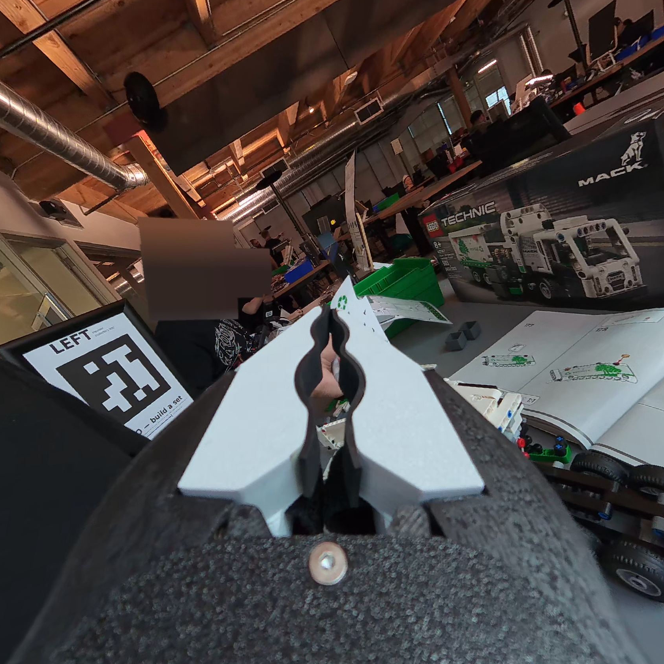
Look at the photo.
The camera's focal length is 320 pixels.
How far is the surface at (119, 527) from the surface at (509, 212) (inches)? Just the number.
19.4

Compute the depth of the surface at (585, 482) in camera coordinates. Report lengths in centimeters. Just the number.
20.5

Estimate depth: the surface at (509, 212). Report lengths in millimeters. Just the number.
422

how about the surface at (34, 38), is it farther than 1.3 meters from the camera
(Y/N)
Y

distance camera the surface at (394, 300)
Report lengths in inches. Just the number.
23.5

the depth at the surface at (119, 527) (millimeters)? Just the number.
57

